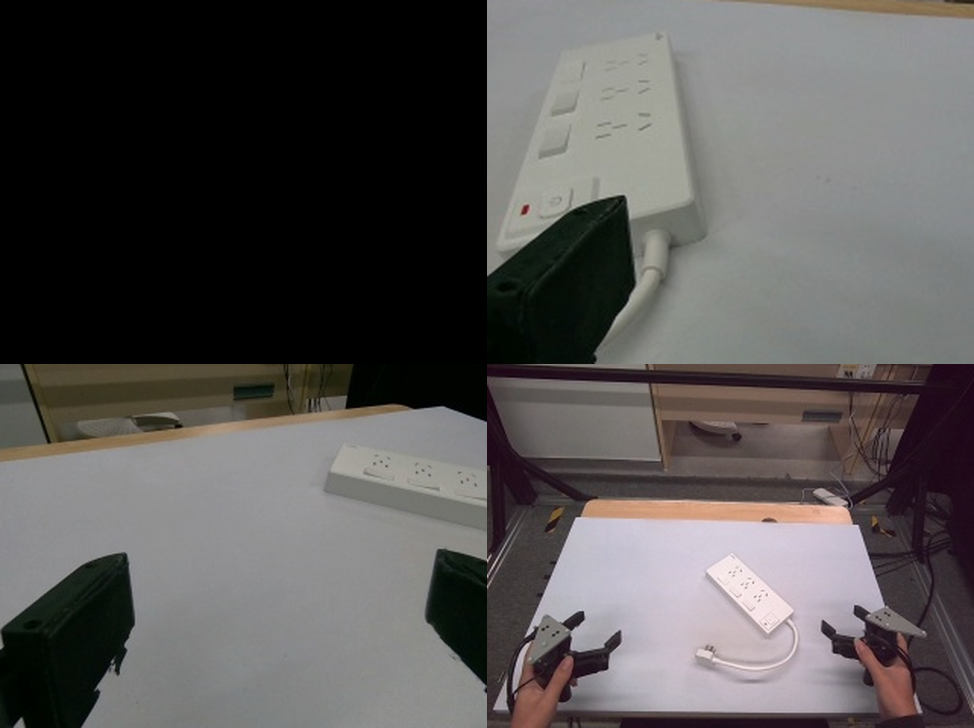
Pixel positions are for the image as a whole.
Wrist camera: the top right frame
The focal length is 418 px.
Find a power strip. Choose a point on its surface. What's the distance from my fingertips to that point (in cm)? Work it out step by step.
Where the fingertips would meet: at (811, 209), depth ≈ 11.2 cm
Power strip: at (606, 137), depth ≈ 22.8 cm
Ahead = object depth - fingertip depth = 22.8 - 11.2 = 11.6 cm
Right of the fingertips ≈ -10.2 cm
Down from the fingertips ≈ -3.3 cm
Total distance = √(ahead² + right² + down²) = √(11.6² + (-10.2)² + (-3.3)²) = 15.8 cm
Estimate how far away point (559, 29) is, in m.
0.441
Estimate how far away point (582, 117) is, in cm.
24.6
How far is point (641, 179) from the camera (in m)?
0.198
